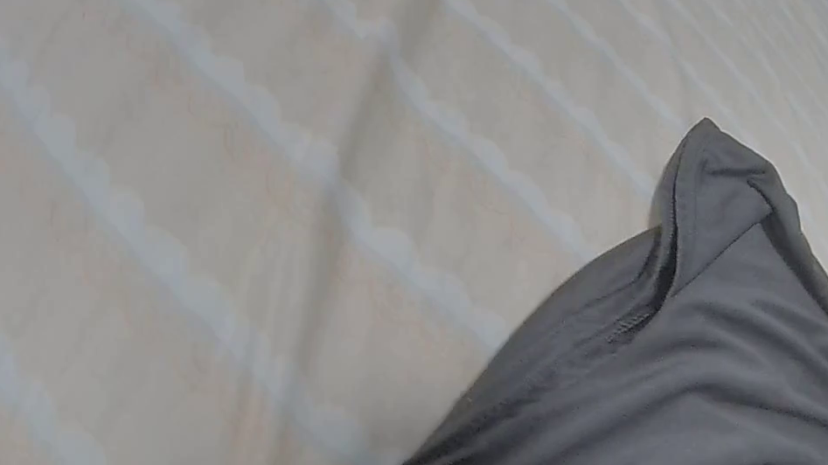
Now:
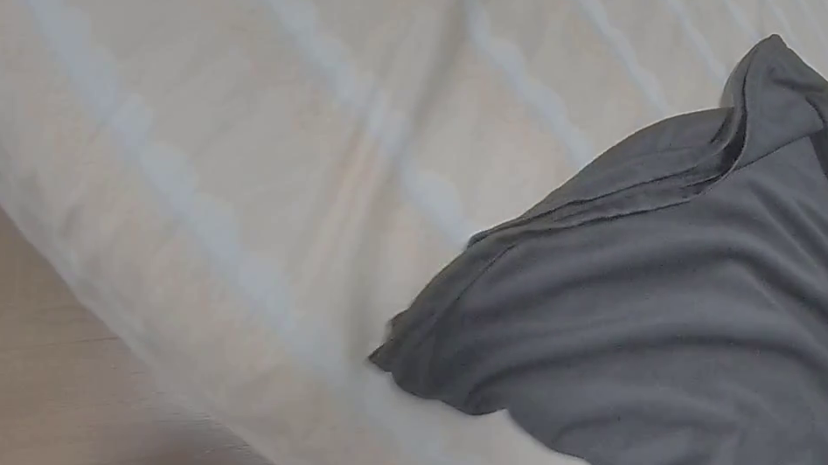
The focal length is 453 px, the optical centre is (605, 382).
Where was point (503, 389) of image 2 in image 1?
out of view
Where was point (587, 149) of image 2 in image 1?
[495, 330]
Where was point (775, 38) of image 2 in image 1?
[705, 123]
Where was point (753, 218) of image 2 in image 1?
[701, 340]
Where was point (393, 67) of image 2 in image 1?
[267, 301]
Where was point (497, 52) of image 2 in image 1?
[380, 245]
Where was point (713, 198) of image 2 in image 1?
[650, 337]
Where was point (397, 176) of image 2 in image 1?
[291, 422]
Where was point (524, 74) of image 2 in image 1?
[413, 264]
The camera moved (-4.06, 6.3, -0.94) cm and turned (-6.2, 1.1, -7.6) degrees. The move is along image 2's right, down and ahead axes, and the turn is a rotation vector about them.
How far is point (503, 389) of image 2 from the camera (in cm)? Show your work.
Match in image 1: out of view, so can't triangulate
Depth by eye ≈ 18.0 cm
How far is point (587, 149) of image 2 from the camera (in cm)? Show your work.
Match in image 1: (495, 330)
Lens distortion: too large to triangulate
Depth by eye ≈ 21.1 cm
